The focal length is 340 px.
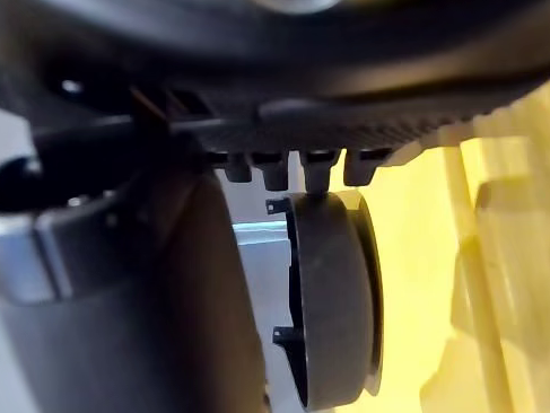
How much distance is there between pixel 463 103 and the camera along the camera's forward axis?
0.204 ft

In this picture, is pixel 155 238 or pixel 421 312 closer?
pixel 155 238

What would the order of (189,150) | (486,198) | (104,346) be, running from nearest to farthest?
(104,346)
(189,150)
(486,198)

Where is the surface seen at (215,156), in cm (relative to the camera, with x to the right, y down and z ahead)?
(-1.6, -1.3, 9.0)

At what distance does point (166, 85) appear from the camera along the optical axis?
54 mm

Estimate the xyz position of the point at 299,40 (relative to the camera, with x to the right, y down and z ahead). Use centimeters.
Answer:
(0.4, -2.4, 5.1)

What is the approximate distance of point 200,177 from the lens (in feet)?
0.216

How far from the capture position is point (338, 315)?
0.496ft

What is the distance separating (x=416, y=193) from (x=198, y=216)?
3.20 inches

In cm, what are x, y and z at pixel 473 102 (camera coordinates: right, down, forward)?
(3.5, -1.8, 6.2)

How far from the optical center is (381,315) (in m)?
0.157

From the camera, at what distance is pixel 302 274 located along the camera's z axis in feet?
0.495

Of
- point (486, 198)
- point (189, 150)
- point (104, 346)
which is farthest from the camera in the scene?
point (486, 198)

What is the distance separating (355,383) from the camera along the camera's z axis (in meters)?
0.163

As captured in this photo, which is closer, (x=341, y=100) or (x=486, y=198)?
(x=341, y=100)

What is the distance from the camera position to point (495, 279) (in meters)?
0.089

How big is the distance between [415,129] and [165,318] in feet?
0.194

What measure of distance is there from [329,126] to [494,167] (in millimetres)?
54

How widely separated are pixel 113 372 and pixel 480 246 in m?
0.093

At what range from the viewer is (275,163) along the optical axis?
0.386 ft

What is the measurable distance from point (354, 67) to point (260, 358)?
62mm

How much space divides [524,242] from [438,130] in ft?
0.119

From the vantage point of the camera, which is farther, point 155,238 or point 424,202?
point 424,202
